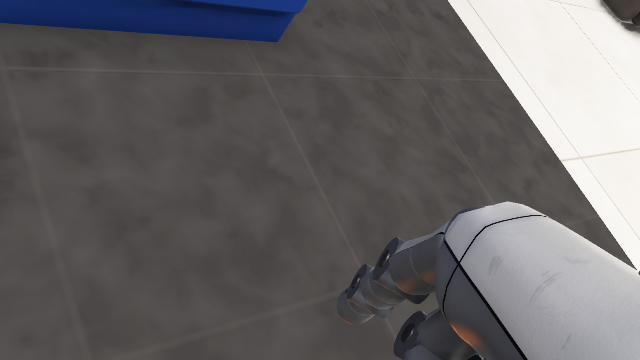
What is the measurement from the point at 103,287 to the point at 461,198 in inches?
16.71

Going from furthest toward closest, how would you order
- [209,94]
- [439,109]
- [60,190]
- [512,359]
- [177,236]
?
[439,109] > [209,94] > [177,236] > [60,190] > [512,359]

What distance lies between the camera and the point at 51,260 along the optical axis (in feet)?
1.301

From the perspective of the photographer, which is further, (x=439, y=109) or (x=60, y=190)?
(x=439, y=109)

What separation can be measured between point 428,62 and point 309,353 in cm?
50.7

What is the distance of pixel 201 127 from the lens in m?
0.536

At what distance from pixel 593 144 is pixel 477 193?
0.395 m

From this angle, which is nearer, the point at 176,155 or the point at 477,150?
the point at 176,155

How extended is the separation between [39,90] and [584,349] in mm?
475

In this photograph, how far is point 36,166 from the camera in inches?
16.93

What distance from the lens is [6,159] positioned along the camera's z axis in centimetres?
42.1

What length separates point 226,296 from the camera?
45.0 cm

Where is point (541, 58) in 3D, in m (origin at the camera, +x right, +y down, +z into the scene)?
(0.410, -0.225, 1.085)

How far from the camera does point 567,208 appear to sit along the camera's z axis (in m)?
0.800

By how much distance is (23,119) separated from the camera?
0.447 metres

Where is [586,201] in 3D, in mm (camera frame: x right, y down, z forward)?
(382, 31, 840)

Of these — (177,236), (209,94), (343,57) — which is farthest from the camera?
(343,57)

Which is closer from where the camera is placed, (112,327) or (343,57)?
(112,327)

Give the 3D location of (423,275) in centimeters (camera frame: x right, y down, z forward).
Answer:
(2.8, 2.6, 15.9)

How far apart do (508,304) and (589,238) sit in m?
0.757

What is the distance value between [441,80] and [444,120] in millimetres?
85

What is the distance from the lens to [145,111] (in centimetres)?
51.3

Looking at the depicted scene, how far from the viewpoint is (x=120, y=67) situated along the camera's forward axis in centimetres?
52.7
